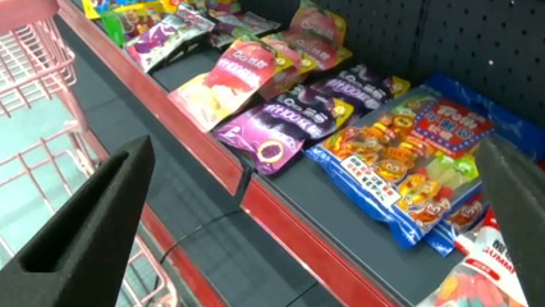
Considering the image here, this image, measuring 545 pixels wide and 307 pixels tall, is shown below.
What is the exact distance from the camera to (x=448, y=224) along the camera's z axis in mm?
420

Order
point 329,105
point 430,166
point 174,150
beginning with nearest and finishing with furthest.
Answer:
1. point 430,166
2. point 329,105
3. point 174,150

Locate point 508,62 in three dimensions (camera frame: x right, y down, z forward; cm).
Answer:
(28.3, -10.9, 50.1)

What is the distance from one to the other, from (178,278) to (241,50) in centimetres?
52.7

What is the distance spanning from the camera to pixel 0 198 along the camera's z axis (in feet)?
3.885

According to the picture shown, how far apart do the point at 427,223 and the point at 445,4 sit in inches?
11.58

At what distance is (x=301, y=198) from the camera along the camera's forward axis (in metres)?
0.472

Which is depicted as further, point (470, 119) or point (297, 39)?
point (297, 39)

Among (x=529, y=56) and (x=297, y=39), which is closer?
(x=529, y=56)

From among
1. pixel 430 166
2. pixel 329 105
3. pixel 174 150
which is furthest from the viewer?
pixel 174 150

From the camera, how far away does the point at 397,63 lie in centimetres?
63.8

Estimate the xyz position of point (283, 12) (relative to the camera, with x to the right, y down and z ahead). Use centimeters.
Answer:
(2.3, -26.5, 80.2)

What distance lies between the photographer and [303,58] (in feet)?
2.127

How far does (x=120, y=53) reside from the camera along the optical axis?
0.721 meters

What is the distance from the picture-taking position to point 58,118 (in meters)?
1.452

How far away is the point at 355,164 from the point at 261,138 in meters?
0.125

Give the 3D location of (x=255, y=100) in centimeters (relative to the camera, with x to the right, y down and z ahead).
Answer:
(-2.3, -7.4, 59.9)

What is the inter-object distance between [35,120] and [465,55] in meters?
1.357

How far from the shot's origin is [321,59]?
26.00 inches

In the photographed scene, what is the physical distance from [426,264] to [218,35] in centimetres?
51.0

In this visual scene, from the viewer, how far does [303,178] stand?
0.490m

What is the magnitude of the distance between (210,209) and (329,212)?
1.874 feet
